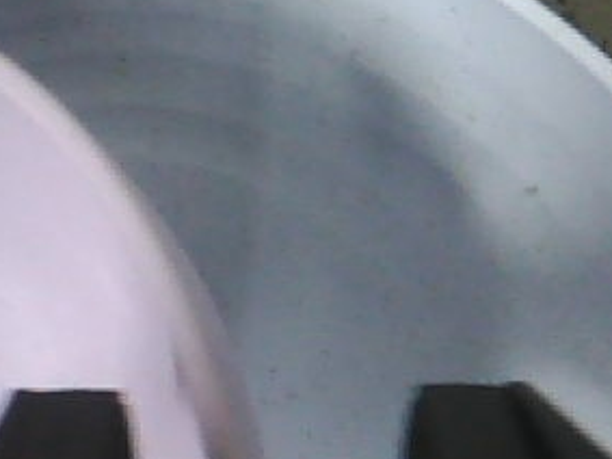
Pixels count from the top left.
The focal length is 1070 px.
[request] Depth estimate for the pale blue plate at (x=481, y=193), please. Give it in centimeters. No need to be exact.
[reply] 15
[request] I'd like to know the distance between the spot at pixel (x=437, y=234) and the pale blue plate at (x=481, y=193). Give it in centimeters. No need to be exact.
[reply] 1
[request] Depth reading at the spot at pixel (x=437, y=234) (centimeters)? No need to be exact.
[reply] 16
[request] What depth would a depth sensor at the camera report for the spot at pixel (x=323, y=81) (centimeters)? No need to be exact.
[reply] 16
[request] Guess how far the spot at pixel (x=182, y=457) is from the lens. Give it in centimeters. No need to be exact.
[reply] 14
